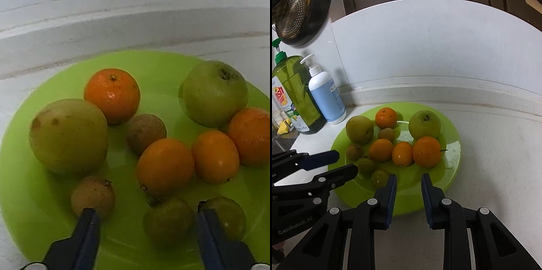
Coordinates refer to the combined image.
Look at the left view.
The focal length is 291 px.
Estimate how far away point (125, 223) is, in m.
0.170
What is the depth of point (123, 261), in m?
0.149
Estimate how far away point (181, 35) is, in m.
0.307
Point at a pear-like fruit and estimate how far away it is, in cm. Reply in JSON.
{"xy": [68, 136], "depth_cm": 15.6}
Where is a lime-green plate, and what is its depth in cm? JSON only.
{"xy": [39, 237], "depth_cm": 14.6}
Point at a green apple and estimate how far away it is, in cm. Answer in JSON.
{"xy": [215, 92], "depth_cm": 19.6}
